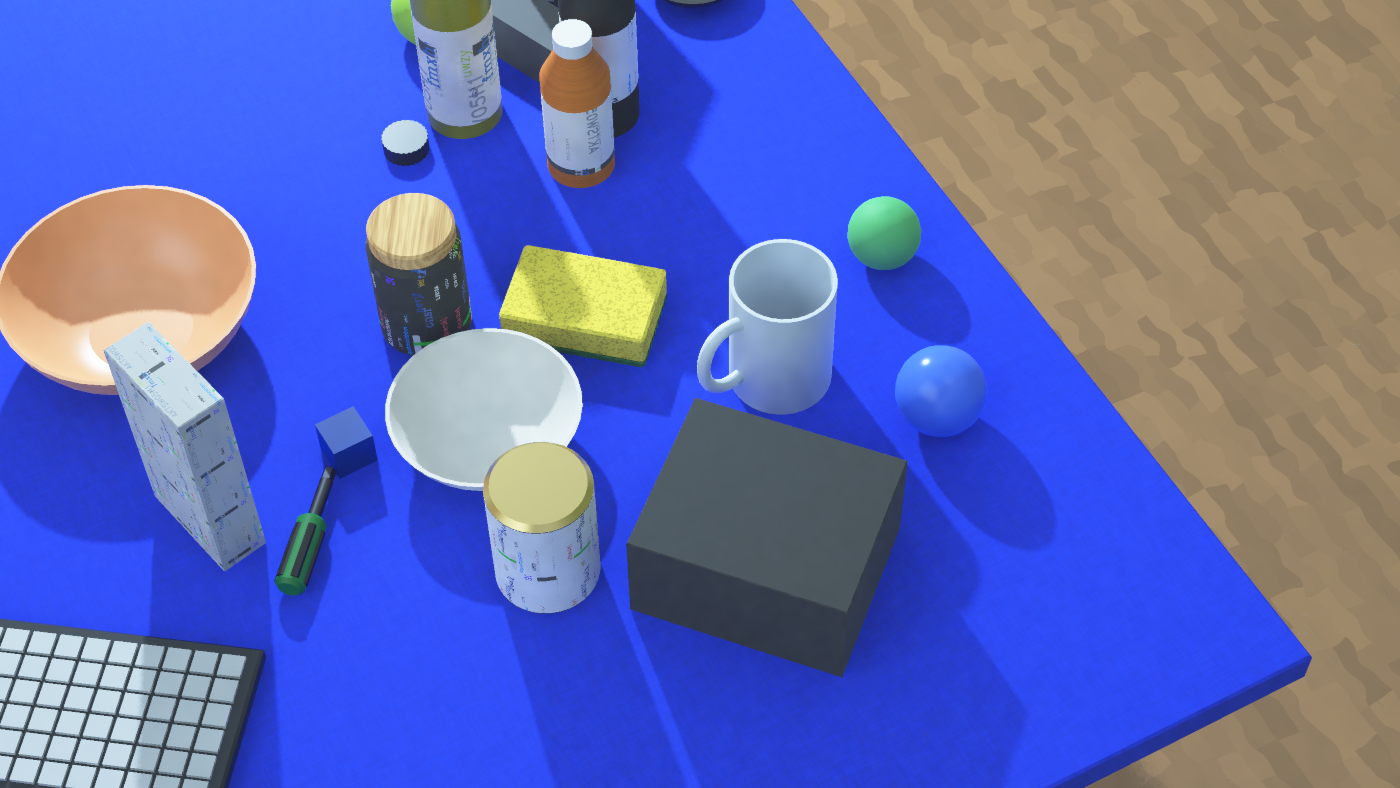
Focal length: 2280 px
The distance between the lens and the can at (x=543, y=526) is 1.5 m.
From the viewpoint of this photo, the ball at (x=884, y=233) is 1.7 m away.
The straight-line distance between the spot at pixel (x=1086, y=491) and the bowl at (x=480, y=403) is 0.4 m.
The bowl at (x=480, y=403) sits 1.7 m from the camera.
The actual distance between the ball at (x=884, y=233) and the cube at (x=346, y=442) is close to 0.4 m.
